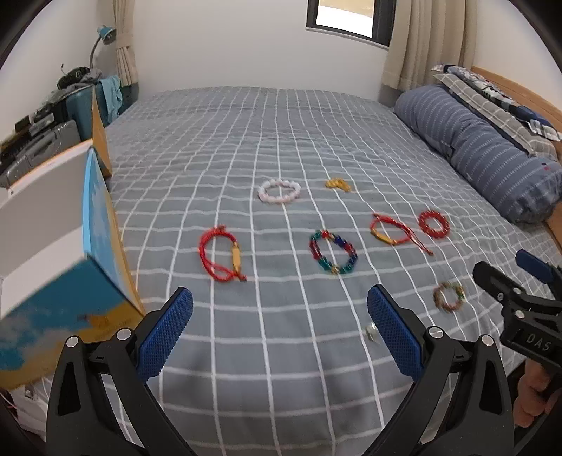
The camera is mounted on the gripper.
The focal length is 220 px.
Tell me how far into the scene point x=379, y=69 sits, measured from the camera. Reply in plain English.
The estimated depth of point x=379, y=69 from the camera is 0.904 meters.
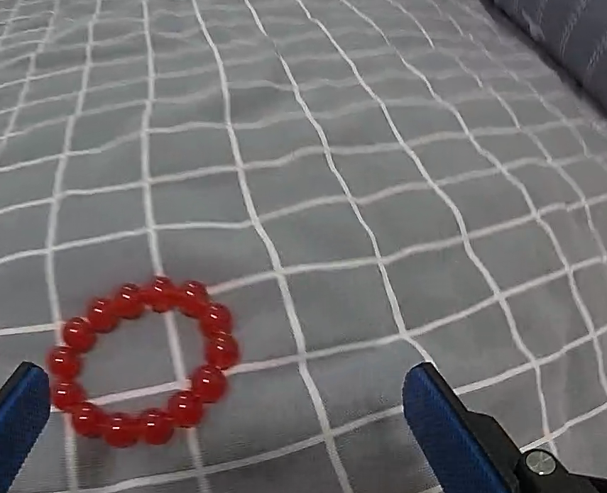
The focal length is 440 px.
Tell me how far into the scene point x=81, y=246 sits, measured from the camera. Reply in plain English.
The estimated depth of point x=81, y=246 from the camera is 0.184 meters.
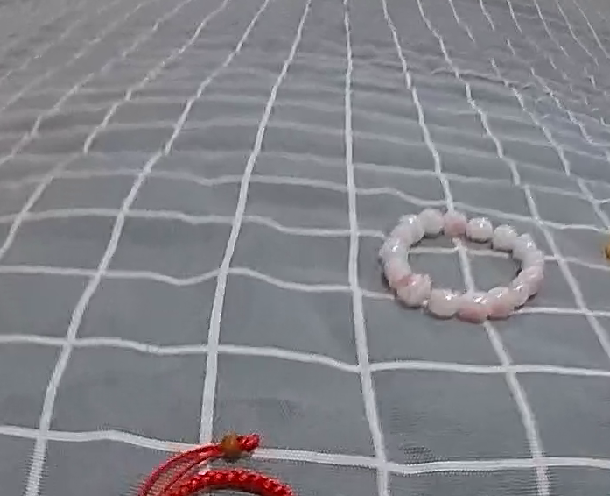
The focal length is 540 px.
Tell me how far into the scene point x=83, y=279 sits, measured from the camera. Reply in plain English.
The estimated depth of point x=83, y=279 from the camera is 0.193 meters.
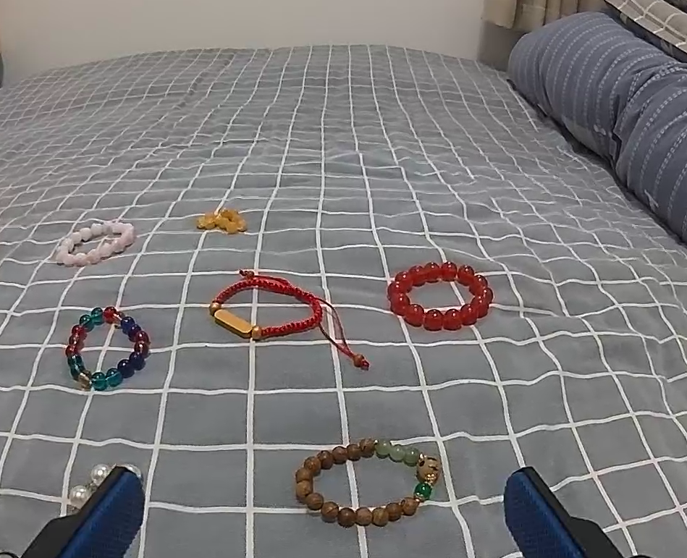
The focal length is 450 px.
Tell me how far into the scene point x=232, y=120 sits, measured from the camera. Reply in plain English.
The estimated depth of point x=232, y=120 from the camera is 0.710 meters.
